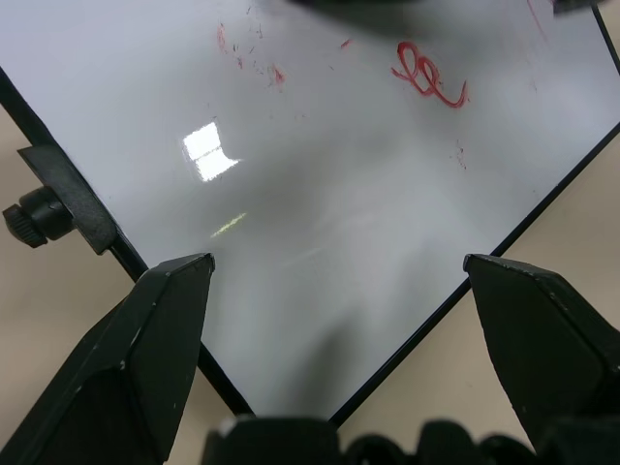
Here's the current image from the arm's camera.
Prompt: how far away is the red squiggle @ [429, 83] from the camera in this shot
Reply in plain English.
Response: The camera is 161 mm from the red squiggle @ [429, 83].

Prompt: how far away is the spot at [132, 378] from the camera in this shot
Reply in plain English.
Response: The camera is 60 mm from the spot at [132, 378].

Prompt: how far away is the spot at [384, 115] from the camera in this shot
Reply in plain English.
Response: The camera is 150 mm from the spot at [384, 115].

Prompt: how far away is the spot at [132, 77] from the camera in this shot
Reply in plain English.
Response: The camera is 111 mm from the spot at [132, 77].

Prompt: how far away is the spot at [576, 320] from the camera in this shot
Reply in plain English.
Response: The camera is 67 mm from the spot at [576, 320].

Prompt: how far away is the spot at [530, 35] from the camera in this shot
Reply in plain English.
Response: The camera is 190 mm from the spot at [530, 35].

